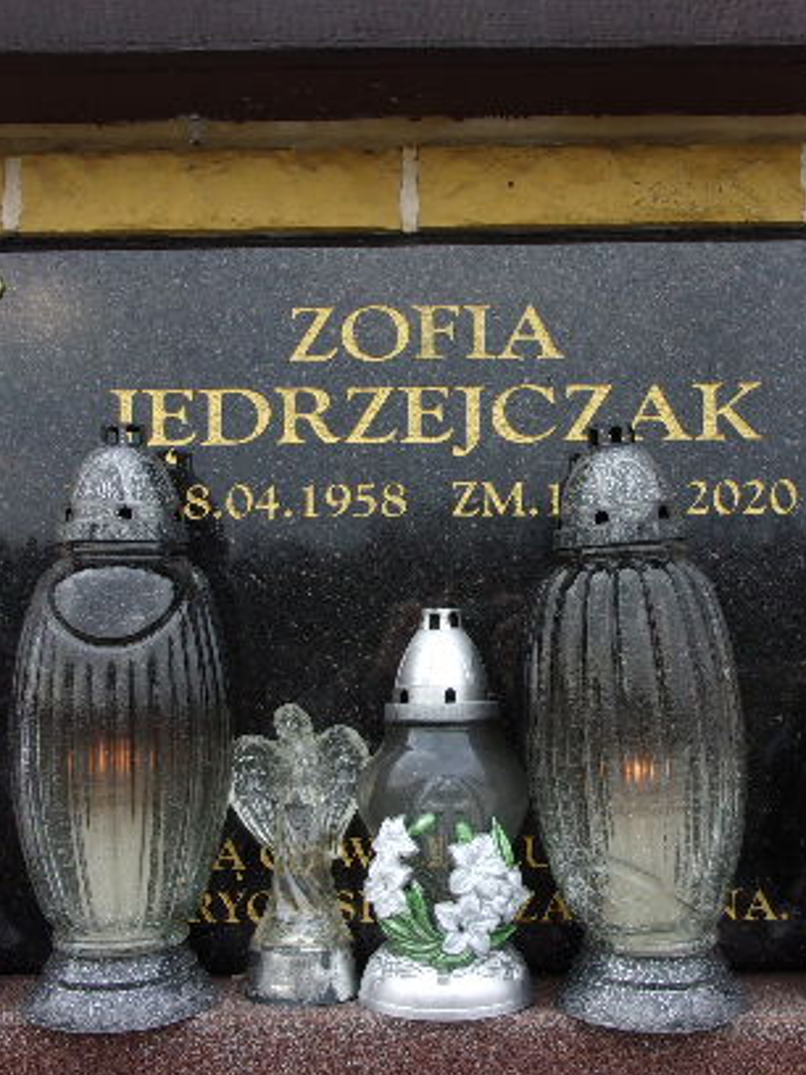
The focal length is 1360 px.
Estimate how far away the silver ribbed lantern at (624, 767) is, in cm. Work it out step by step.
Edges: (628, 428), (628, 1032)
Real span ≈ 35.3 cm
Apparent span = 1032 - 428 = 604 px
Distance from the camera = focal length × real span / apparent span = 1360 × 35.3 / 604 = 79.5 cm
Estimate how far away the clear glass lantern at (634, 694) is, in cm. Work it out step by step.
Edges: (626, 428), (653, 1035)
Real span ≈ 35.5 cm
Apparent span = √((653 - 626)² + (1035 - 428)²) = 608 px
Distance from the camera = focal length × real span / apparent span = 1360 × 35.5 / 608 = 79.4 cm
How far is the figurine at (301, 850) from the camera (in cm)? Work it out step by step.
Edges: (298, 705), (281, 1005)
Real span ≈ 18.5 cm
Apparent span = √((298 - 281)² + (1005 - 705)²) = 300 px
Distance from the camera = focal length × real span / apparent span = 1360 × 18.5 / 300 = 83.9 cm
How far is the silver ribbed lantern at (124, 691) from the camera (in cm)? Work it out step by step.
Edges: (120, 423), (120, 1032)
Real span ≈ 36.2 cm
Apparent span = 1032 - 423 = 609 px
Distance from the camera = focal length × real span / apparent span = 1360 × 36.2 / 609 = 80.8 cm
